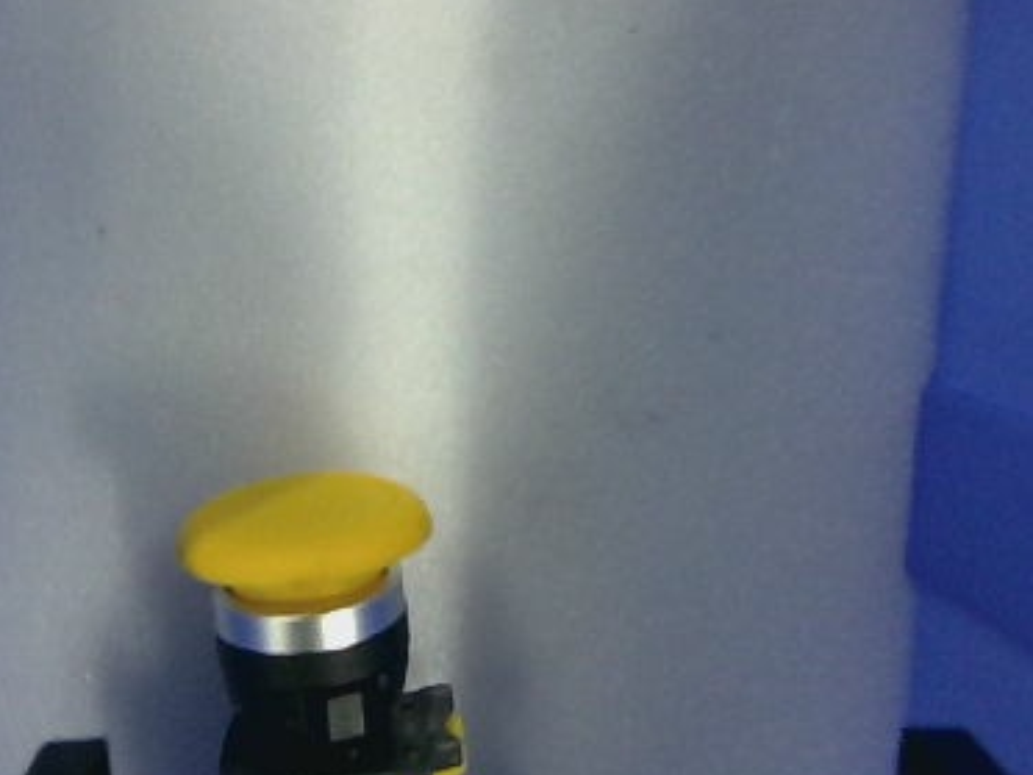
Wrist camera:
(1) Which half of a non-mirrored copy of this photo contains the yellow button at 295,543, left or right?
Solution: Left.
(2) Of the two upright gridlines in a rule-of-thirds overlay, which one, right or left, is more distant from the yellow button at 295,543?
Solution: Right.
